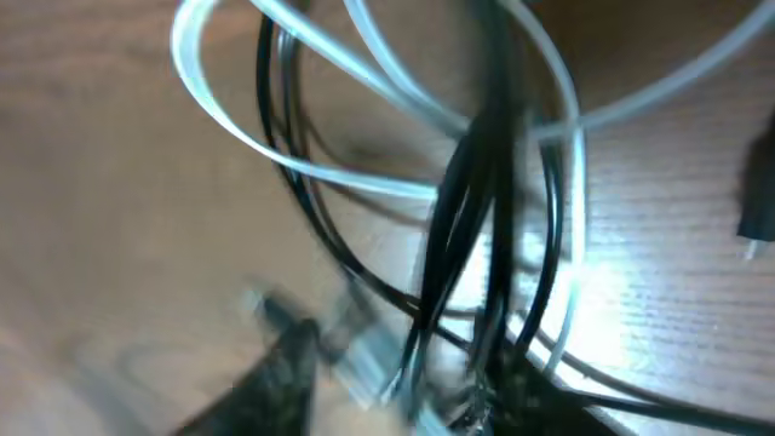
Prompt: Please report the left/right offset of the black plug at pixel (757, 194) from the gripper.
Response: Right by 10.7 cm

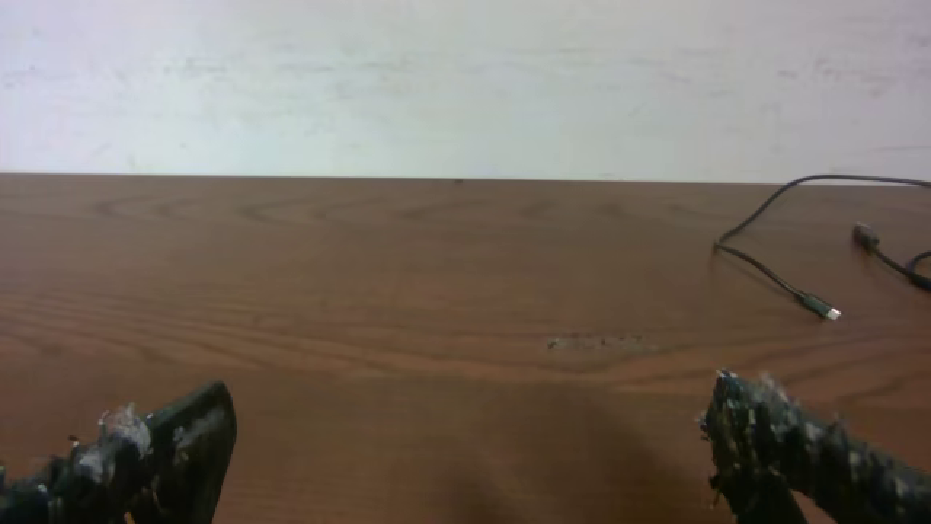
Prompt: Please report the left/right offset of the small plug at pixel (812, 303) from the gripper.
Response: Right by 28.0 cm

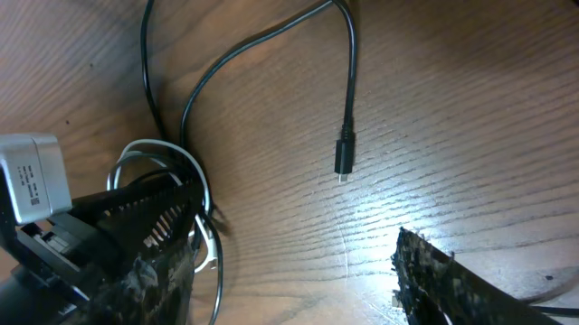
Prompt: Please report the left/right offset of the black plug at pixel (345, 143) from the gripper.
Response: Right by 3.6 cm

